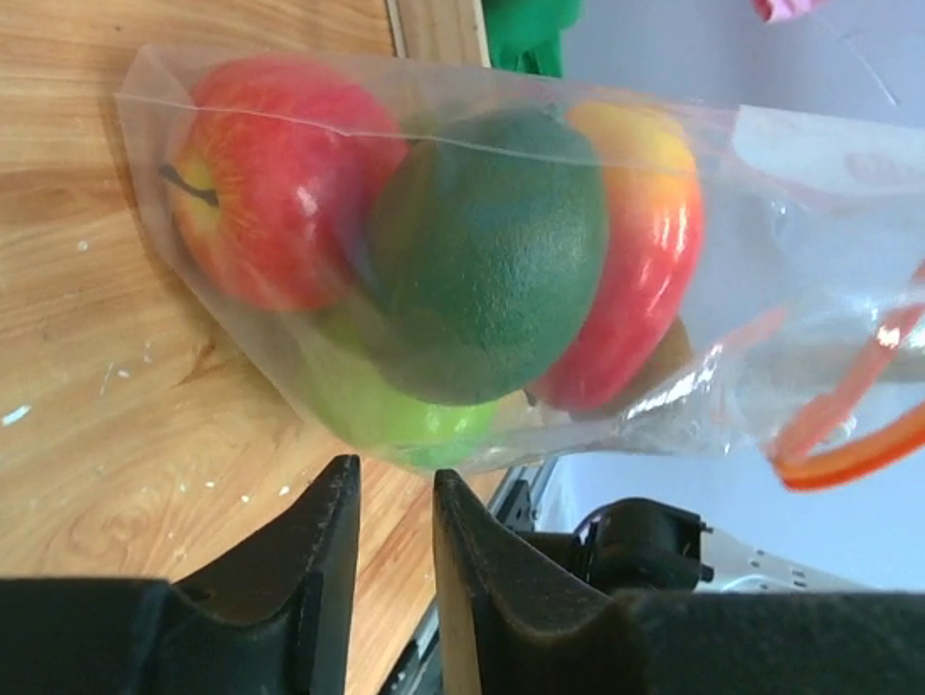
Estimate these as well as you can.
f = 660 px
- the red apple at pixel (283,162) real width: 5.9 cm
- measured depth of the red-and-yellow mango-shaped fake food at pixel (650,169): 17.2 cm
